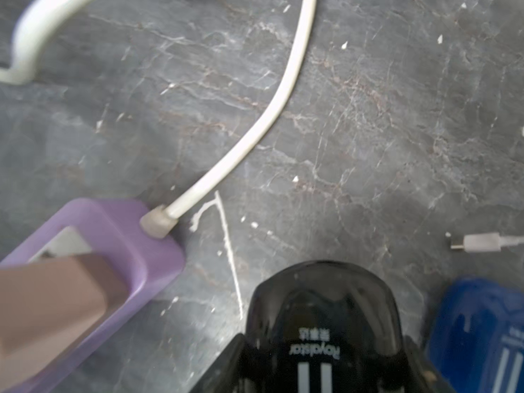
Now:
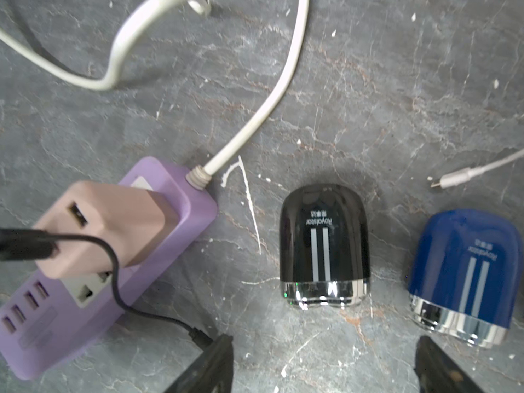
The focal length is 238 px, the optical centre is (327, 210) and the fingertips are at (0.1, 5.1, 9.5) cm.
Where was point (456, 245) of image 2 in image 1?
[489, 333]
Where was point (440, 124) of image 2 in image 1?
[462, 172]
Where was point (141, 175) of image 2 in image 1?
[70, 225]
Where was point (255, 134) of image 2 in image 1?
[238, 165]
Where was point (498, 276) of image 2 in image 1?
out of view
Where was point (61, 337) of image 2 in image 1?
out of view
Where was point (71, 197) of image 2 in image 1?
out of view
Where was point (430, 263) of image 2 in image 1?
[459, 352]
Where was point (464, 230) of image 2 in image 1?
[496, 313]
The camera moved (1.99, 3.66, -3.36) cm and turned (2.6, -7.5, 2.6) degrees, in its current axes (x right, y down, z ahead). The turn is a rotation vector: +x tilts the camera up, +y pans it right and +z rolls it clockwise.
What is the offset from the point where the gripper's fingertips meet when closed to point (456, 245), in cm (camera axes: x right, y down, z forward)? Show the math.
Same point in image 1: (489, 333)
Lens distortion: small
Without the rotation = (489, 333) rotated by (-2.6, 7.5, -2.6) degrees = (551, 352)
Shift in y = 352 - 245 = 107 px
Pixels from centre = 352 - 210 = 142 px
Depth = (focal length × move down - pixels from centre × move ahead) / shift = (238 × 3.66 - 142 × (-3.36)) / 107 = (871.08 - (-477.12)) / 107 = 1348.2 / 107 = 12.6 cm
Right of the camera ≈ 6.9 cm
Down from the camera ≈ 1.7 cm
Offset = (right, down, depth) - fingertips = (6.9, 1.7, 12.6) - (0.1, 5.1, 9.5) = (6.8, -3.4, 3.1) cm
Between the fingers? no
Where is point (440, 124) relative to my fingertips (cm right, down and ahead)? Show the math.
Same point in image 1: (462, 172)
Lens distortion: small
Without the rotation = (462, 172) rotated by (-2.6, 7.5, -2.6) degrees = (504, 173)
Shift in x = 504 - 440 = 64 px
Pixels from centre = 504 - 327 = 177 px
Depth = (focal length × move right - pixels from centre × move ahead) / shift = (238 × 1.99 - 177 × (-3.36)) / 64 = (473.62 - (-594.72)) / 64 = 1068.34 / 64 = 16.7 cm
Right of the camera ≈ 7.9 cm
Down from the camera ≈ -5.6 cm
Offset = (right, down, depth) - fingertips = (7.9, -5.6, 16.7) - (0.1, 5.1, 9.5) = (7.8, -10.7, 7.2) cm
Between the fingers? no
